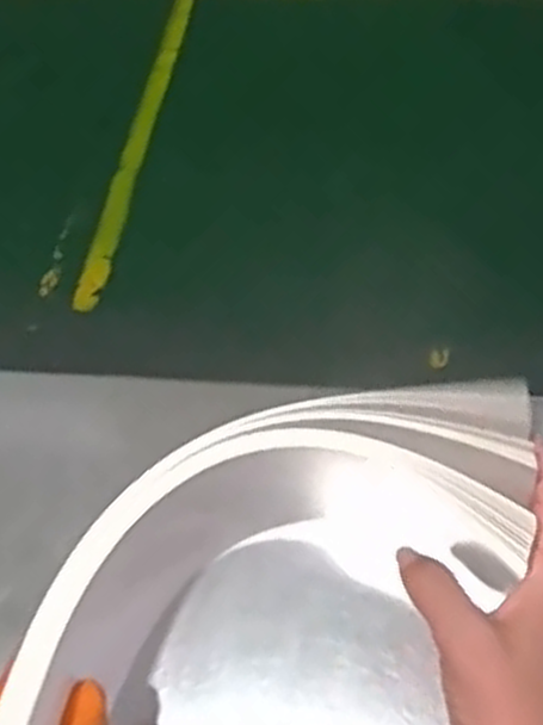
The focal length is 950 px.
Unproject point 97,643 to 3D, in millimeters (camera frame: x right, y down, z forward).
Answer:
(-80, 130, 491)

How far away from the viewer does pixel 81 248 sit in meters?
0.707

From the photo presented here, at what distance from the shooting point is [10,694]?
0.435 metres

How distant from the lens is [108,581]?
1.509 ft

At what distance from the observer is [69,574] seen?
0.453m

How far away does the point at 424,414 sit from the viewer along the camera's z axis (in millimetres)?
461

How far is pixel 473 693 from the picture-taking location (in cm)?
41.1

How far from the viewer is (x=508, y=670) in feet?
1.349

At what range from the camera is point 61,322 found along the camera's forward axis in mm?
691

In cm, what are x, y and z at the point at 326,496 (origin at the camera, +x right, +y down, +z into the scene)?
(3.3, 7.6, 56.8)

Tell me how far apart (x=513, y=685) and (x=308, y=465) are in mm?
168

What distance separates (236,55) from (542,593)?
1.790 ft

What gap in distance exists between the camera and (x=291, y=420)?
0.467 metres

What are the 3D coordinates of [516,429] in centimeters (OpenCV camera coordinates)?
(11.8, 3.2, 45.7)

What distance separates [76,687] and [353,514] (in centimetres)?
17.7
